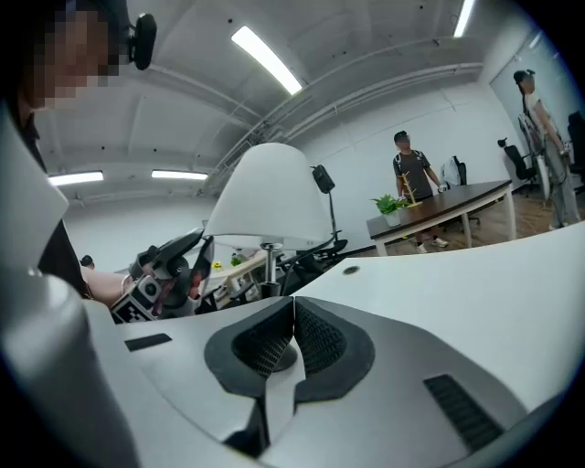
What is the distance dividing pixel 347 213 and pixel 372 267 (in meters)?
2.538

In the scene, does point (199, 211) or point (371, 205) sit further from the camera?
point (199, 211)

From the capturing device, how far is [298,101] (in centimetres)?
215.1

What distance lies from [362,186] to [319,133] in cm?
148.3

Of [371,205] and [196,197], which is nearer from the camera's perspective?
[371,205]

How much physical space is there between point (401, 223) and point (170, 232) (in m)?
4.974

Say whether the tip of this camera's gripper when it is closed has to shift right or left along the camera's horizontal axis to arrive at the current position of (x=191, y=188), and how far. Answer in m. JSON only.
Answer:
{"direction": "left", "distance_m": 3.263}

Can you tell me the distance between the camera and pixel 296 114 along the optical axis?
2375 millimetres

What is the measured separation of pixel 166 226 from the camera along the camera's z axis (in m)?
3.224

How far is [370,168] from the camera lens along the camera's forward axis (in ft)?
7.710

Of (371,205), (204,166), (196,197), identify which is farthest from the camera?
(196,197)

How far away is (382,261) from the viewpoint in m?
0.430

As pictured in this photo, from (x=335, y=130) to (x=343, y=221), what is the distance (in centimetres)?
197.1

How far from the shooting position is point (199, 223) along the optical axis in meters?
4.131

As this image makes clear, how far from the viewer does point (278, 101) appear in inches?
89.98

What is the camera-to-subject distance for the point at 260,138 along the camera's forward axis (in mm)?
2758

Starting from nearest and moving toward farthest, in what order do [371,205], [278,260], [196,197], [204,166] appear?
[278,260]
[371,205]
[204,166]
[196,197]

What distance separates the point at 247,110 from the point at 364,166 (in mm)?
2534

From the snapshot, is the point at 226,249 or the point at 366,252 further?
the point at 226,249

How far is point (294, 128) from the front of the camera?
2.327 m

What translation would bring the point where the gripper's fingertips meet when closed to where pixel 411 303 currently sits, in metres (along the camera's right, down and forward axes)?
(0.247, 0.096, 0.103)

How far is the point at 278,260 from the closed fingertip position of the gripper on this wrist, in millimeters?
1740

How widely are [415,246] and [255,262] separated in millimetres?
2507

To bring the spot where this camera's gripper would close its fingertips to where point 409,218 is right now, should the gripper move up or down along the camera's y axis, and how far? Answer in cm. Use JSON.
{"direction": "up", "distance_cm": 13.1}

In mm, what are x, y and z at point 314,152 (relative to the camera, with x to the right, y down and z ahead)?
(482, -1736, 2819)

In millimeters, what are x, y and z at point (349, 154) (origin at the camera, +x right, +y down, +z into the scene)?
(1139, -1542, 2479)

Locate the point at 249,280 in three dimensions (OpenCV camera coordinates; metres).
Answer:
(-0.980, 1.109, 2.906)
